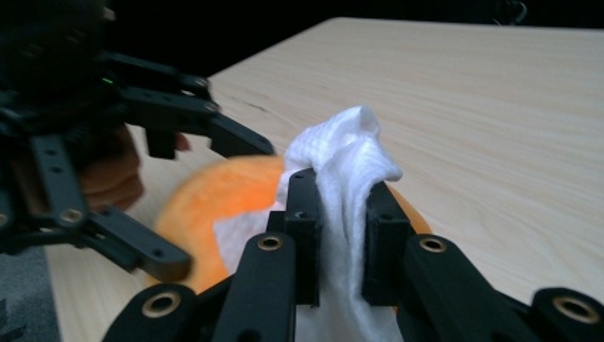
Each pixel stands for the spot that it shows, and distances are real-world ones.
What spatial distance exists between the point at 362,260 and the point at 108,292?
22.1 cm

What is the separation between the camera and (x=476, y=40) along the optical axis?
1.393ft

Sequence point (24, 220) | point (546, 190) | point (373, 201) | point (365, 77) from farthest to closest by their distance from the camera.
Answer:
point (365, 77), point (546, 190), point (24, 220), point (373, 201)

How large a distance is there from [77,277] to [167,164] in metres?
0.139

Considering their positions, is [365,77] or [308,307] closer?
[308,307]

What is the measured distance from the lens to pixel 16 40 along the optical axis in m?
0.122

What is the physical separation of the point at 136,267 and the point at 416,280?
0.345 ft

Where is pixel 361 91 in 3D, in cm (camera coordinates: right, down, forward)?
(7.2, -9.6, 37.7)

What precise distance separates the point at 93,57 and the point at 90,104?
0.085 ft

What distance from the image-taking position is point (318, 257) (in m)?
0.076

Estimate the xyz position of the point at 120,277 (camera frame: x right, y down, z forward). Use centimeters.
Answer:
(-13.6, 8.0, 23.1)

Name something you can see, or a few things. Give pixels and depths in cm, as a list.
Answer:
- plush [214,198]: 11.3 cm
- wipe [345,156]: 9.2 cm

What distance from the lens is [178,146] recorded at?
0.192 m

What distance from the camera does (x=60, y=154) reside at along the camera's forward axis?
13.1cm

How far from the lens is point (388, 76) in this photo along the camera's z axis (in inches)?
15.54

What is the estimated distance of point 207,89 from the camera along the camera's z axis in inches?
7.20

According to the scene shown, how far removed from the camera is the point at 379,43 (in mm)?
489
